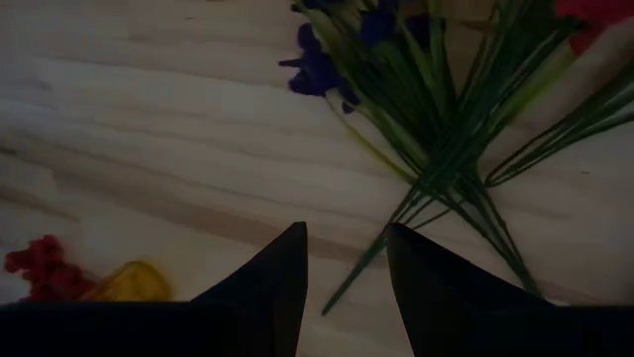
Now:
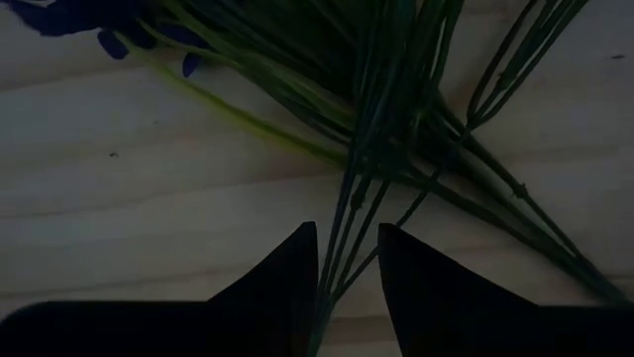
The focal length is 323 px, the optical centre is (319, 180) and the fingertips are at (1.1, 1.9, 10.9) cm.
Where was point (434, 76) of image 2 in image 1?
[474, 159]
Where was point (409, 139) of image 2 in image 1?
[452, 181]
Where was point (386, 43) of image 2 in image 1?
[455, 139]
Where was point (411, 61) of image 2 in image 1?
[464, 151]
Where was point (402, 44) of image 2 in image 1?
[462, 142]
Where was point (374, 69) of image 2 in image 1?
[446, 147]
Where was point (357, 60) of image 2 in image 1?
[438, 140]
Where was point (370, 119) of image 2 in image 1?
[434, 169]
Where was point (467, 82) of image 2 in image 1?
[494, 161]
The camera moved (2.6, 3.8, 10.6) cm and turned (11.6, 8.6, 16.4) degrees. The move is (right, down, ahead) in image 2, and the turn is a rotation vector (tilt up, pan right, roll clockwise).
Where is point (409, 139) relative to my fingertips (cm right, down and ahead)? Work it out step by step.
In image 1: (452, 181)
Lens distortion: small
Corrected for the turn = (452, 181) rotated by (-11.6, -8.6, -16.4) degrees = (404, 215)
Disparity in y = 215 - 139 = 76 px
Pixels from centre = 215 - 180 = 35 px
Depth = (focal length * move down - pixels from centre * move ahead) / disparity = (323 * 3.8 - 35 * 10.6) / 76 = (1227.4 - 371) / 76 = 856.4 / 76 = 11.3 cm
Right of the camera = (x - centre x) * depth / focal length = (409 - 319) * 11.3 / 323 = 3.1 cm
Down from the camera = (y - centre y) * depth / focal length = (139 - 180) * 11.3 / 323 = -1.4 cm
From the fingertips = (right, down, depth) - fingertips = (3.1, -1.4, 11.3) - (1.1, 1.9, 10.9) = (2.0, -3.3, 0.4) cm
Would the fingertips close on that exact spot? no
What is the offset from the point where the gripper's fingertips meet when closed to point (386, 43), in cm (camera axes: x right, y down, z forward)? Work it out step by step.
In image 1: (455, 139)
Lens distortion: small
Corrected for the turn = (455, 139) rotated by (-11.6, -8.6, -16.4) degrees = (393, 176)
Disparity in y = 176 - 43 = 133 px
Pixels from centre = 176 - 180 = -4 px
Depth = (focal length * move down - pixels from centre * move ahead) / disparity = (323 * 3.8 - (-4) * 10.6) / 133 = (1227.4 - (-42.4)) / 133 = 1269.8 / 133 = 9.5 cm
Right of the camera = (x - centre x) * depth / focal length = (386 - 319) * 9.5 / 323 = 2.0 cm
Down from the camera = (y - centre y) * depth / focal length = (43 - 180) * 9.5 / 323 = -4.0 cm
From the fingertips = (right, down, depth) - fingertips = (2.0, -4.0, 9.5) - (1.1, 1.9, 10.9) = (0.9, -5.9, -1.4) cm
Would the fingertips close on that exact spot? no
